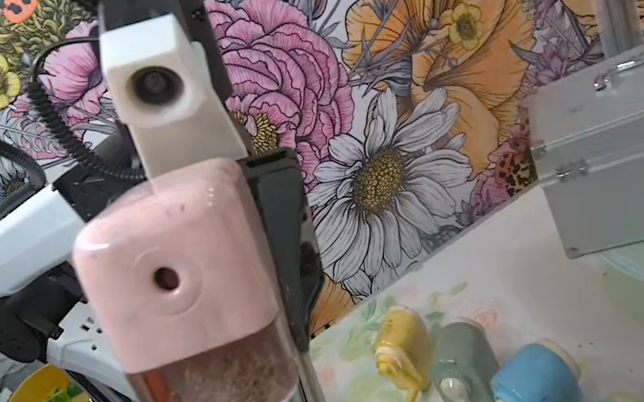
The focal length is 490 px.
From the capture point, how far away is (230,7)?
0.699 m

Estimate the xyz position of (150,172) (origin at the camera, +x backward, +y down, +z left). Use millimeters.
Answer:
(-224, -11, 78)

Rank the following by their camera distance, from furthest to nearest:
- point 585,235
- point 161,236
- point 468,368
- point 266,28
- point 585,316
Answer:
point 266,28
point 585,235
point 585,316
point 468,368
point 161,236

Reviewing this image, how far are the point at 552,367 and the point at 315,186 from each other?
44.7 centimetres

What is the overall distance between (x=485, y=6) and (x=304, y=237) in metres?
0.681

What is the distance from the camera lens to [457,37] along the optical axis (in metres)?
0.785

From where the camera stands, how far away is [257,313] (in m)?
0.153

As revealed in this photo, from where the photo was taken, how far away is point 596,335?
53.3 cm

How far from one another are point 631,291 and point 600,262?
62 millimetres

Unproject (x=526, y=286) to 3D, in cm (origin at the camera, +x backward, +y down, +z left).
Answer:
(-64.3, 10.8, -26.7)

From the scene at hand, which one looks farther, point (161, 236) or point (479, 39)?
point (479, 39)

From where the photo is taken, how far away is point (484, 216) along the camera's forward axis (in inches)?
34.84

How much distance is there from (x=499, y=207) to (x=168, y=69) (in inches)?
31.22

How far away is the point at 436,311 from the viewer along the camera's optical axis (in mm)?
694

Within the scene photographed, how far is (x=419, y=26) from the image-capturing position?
30.19 inches

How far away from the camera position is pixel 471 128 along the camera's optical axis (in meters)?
0.831

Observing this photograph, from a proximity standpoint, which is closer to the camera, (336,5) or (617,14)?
(336,5)

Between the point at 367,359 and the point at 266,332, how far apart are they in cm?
56.1

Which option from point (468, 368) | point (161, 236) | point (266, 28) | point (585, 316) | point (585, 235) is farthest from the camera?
point (266, 28)

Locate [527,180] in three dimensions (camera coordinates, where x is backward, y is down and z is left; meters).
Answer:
(-0.885, -0.028, -0.361)

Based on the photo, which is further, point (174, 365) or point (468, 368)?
point (468, 368)

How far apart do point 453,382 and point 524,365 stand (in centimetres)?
7.6

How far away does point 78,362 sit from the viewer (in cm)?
42.2
